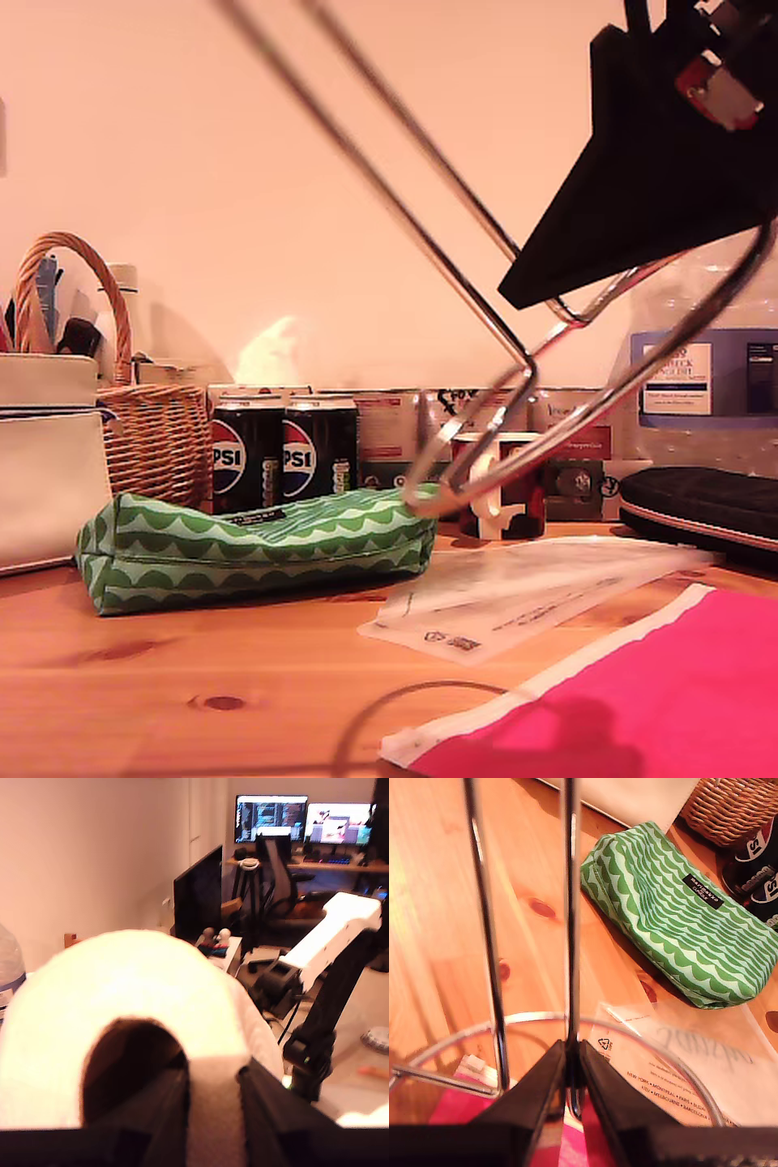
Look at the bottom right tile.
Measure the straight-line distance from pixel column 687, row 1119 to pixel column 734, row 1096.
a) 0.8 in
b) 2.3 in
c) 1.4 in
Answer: b
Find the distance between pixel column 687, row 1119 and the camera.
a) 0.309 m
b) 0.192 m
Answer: a
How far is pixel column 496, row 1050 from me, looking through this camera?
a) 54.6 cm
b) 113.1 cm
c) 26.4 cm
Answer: c
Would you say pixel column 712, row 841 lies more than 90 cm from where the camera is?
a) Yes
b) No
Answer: b
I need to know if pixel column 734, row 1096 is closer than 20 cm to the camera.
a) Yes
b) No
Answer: b
